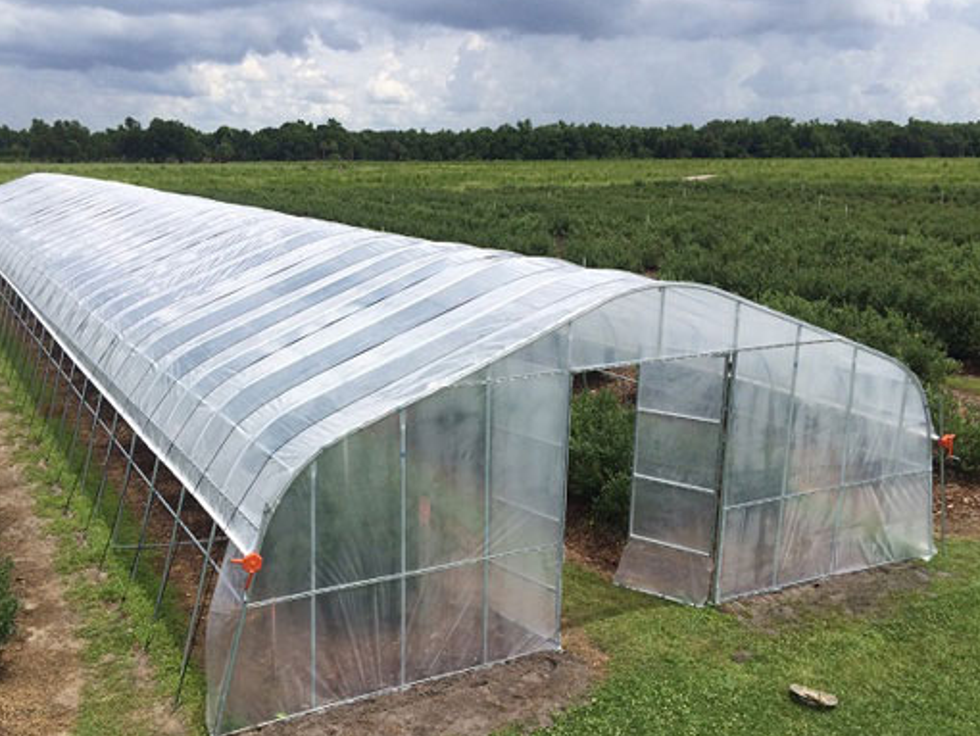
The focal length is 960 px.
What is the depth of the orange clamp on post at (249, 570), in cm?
852.3
